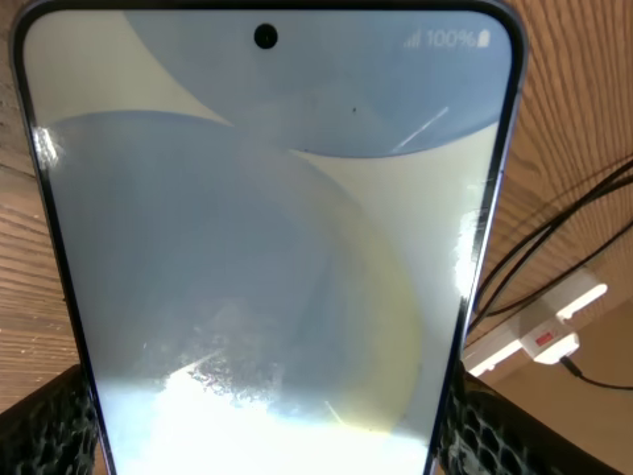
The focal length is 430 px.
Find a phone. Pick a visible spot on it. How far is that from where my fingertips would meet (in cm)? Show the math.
Where the fingertips would meet: at (273, 390), depth ≈ 9.5 cm
Phone: at (269, 136), depth ≈ 6.4 cm
Forward = object depth − fingertip depth = 6.4 − 9.5 = -3.1 cm
Right of the fingertips ≈ 0.0 cm
Down from the fingertips ≈ -4.9 cm
Total distance = √(forward² + right² + down²) = √((-3.1)² + 0.0² + (-4.9)²) = 5.8 cm
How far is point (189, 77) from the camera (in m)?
0.061
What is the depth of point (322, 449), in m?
0.091
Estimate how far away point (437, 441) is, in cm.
9.0
